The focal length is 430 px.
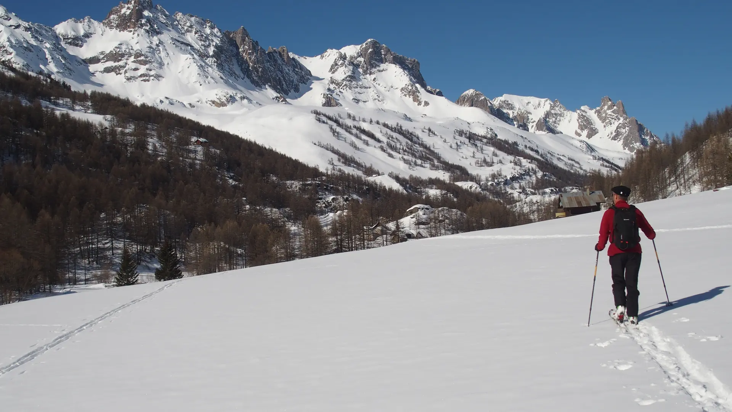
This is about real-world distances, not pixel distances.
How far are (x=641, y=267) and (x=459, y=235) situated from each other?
105ft

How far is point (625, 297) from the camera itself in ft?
28.4

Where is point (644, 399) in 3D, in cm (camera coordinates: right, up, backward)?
(334, -232, -511)

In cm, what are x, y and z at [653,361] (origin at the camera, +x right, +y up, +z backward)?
(423, -229, -628)

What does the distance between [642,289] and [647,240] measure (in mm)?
13774

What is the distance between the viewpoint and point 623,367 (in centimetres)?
615

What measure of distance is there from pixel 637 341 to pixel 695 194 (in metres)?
53.5

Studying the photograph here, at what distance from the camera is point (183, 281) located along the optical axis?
27844 mm

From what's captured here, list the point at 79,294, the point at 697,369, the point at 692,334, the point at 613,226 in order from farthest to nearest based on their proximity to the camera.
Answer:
the point at 79,294 → the point at 613,226 → the point at 692,334 → the point at 697,369

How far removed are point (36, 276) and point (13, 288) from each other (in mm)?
8340

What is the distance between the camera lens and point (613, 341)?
739cm

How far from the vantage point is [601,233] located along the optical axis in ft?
30.5

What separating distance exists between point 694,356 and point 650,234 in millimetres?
3694

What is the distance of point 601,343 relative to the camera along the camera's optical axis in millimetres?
7309

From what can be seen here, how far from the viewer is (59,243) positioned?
246ft

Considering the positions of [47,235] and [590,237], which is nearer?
[590,237]

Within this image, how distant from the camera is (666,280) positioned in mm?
11812

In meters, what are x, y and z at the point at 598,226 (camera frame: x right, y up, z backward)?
(19.01, -1.67, -34.84)

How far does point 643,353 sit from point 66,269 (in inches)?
3596

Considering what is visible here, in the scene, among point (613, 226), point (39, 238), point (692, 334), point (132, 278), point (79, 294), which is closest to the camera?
point (692, 334)

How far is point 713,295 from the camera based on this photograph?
9.45 meters

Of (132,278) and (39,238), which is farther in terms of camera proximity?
(39,238)

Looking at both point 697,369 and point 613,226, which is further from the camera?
point 613,226
